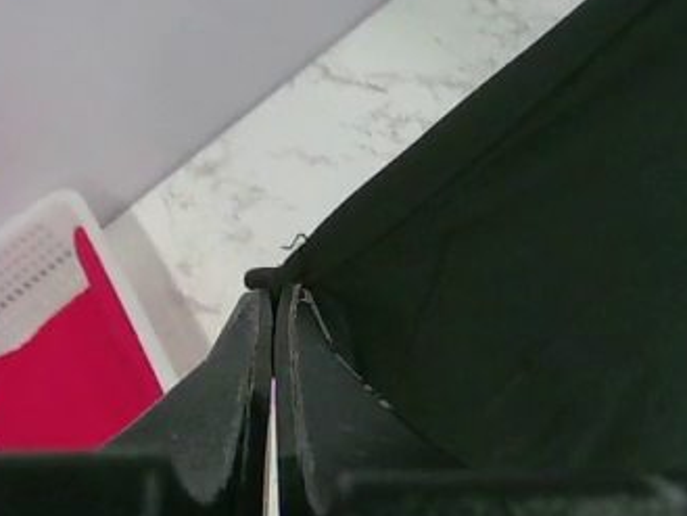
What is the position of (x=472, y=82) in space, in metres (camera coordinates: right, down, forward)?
(0.123, -0.169, 0.785)

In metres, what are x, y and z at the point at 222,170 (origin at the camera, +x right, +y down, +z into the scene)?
(-0.127, -0.092, 0.846)

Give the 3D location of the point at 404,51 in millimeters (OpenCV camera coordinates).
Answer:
(61, -213, 837)

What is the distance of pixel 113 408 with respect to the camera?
0.726m

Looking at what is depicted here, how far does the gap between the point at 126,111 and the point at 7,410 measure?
1.017 feet

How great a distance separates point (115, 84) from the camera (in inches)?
30.13

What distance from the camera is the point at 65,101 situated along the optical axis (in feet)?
2.455

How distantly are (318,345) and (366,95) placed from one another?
73.4cm

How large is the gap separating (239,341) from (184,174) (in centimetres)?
77.0

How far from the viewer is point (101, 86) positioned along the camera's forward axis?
29.85 inches

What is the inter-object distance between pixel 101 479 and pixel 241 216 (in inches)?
30.70

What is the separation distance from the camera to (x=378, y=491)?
0.035 meters

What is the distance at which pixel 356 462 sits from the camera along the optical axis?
0.255ft

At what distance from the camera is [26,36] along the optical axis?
684mm

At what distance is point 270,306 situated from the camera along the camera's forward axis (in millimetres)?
137

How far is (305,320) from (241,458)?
50 mm

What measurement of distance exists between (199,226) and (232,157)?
0.084 metres

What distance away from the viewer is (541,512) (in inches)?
1.35
